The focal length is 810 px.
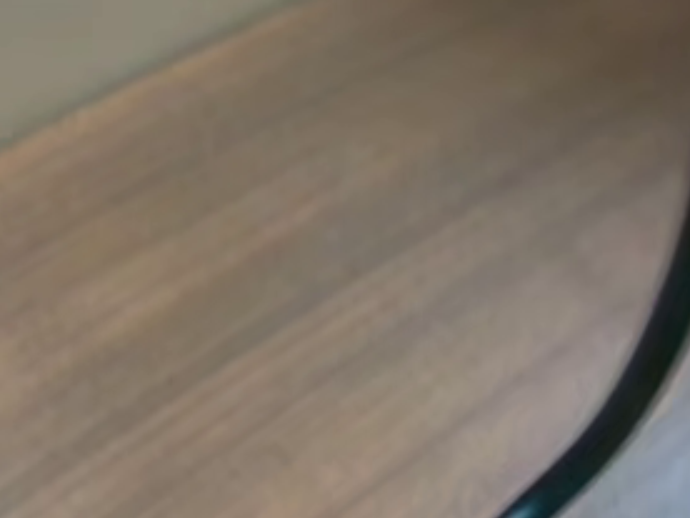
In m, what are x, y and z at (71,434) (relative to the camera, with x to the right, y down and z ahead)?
(-0.141, 0.091, 0.402)

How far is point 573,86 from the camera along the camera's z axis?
1.951ft

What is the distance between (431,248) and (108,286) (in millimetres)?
191

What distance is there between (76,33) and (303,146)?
0.555 feet

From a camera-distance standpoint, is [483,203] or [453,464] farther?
[483,203]

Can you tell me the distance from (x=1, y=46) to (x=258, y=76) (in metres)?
0.18

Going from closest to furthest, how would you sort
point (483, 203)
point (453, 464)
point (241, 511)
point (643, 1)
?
point (241, 511) → point (453, 464) → point (483, 203) → point (643, 1)

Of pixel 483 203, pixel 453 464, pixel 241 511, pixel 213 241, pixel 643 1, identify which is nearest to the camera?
pixel 241 511

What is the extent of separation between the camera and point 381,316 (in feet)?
1.52

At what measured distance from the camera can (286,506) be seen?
0.39m

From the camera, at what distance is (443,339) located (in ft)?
1.51

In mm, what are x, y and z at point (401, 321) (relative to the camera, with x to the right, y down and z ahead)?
(29, 35, 465)

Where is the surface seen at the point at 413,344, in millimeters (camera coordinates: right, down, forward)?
(35, 46, 456)

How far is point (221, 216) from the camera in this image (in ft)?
1.64

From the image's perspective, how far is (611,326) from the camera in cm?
47.5

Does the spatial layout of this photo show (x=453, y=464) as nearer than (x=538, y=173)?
Yes

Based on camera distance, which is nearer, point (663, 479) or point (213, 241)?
point (663, 479)

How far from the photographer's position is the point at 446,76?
0.59 meters

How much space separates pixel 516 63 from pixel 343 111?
0.429 feet

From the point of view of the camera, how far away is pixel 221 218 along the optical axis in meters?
0.50

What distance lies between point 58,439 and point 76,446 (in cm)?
1.0

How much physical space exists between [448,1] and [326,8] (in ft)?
0.30

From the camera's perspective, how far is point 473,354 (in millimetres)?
455
